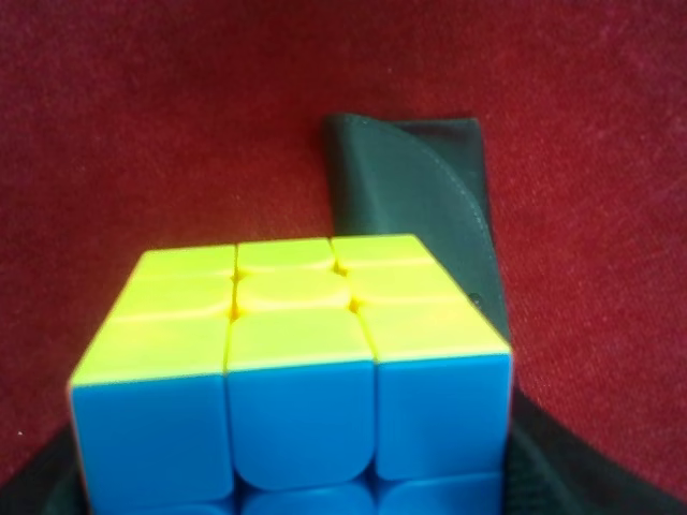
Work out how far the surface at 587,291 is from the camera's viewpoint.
About 30.7 cm.

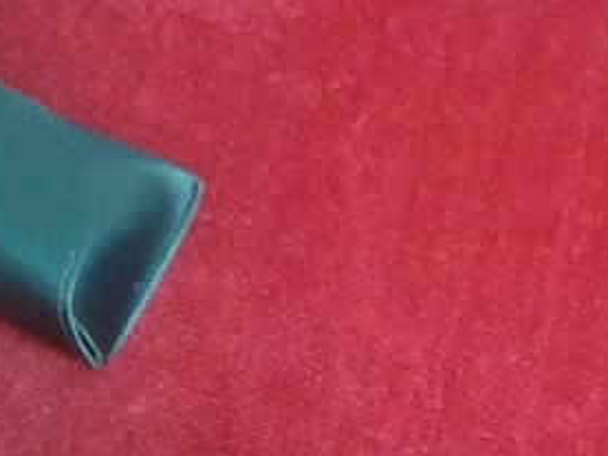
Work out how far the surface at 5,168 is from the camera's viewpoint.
About 41.5 cm.

